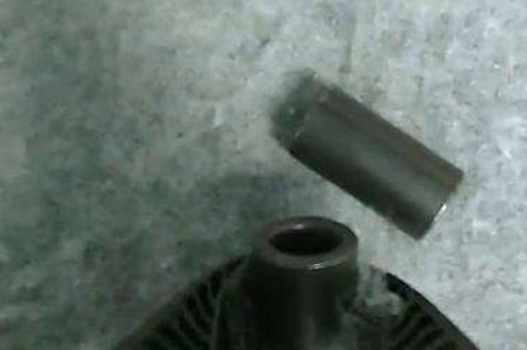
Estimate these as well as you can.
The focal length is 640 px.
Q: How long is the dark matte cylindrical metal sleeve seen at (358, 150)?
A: 0.033 m
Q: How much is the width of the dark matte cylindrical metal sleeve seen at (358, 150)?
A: 0.016 m
